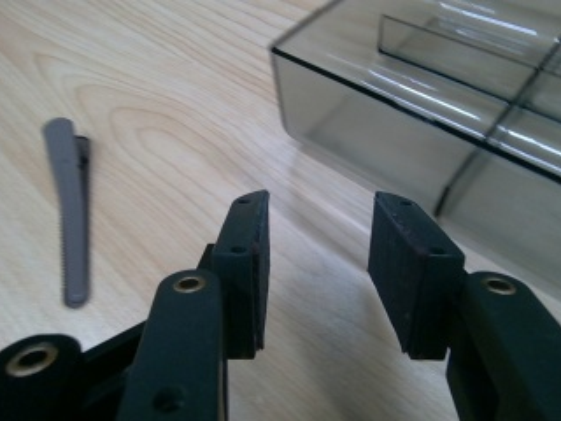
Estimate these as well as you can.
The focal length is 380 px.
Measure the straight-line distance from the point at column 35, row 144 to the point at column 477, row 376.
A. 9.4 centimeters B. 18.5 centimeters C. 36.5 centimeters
B
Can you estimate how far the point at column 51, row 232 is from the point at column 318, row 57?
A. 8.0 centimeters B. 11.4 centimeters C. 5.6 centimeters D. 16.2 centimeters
B
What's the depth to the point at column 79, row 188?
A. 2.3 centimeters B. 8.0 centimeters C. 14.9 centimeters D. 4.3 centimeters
C
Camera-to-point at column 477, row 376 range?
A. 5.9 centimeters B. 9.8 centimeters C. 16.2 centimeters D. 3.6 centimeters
A
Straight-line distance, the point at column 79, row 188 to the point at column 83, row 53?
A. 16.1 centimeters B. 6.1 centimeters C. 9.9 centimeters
C
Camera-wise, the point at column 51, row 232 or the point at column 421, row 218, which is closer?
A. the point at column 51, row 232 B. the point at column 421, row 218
B
